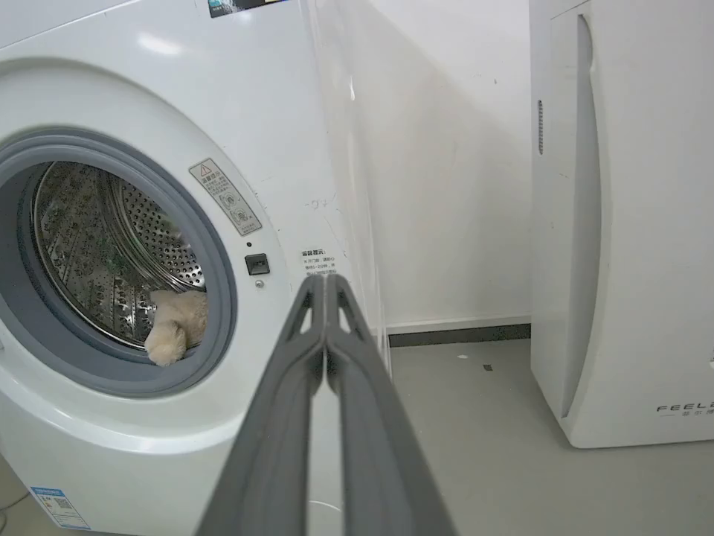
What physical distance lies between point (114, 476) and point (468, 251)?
2.668 ft

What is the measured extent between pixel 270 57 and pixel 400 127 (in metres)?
0.555

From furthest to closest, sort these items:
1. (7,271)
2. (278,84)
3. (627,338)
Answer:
1. (627,338)
2. (7,271)
3. (278,84)

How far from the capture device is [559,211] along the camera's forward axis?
1.866 ft

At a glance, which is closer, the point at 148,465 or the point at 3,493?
the point at 148,465

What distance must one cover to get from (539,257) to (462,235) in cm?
22.2

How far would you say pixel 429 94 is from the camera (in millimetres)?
768

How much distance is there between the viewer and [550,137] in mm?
555

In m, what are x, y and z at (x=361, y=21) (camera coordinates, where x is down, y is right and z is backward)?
(-0.495, 0.010, -0.725)

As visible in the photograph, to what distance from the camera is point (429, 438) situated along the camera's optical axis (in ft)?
2.396

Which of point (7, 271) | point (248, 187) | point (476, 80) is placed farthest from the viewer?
point (476, 80)

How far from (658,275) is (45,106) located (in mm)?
737

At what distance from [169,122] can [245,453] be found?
0.343m

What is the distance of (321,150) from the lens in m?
0.306

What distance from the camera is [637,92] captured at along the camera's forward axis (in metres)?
0.426

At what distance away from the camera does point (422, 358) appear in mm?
952

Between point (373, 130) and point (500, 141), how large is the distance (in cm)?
26.6

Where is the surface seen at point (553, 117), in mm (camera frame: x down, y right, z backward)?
(-212, 277, -538)

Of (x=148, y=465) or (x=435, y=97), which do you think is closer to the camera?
(x=148, y=465)

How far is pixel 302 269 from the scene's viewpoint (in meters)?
0.351

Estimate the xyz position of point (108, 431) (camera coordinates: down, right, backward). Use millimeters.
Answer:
(237, -358, -489)

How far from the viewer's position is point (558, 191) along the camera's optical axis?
22.00 inches

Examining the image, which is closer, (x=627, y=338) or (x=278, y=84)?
(x=278, y=84)
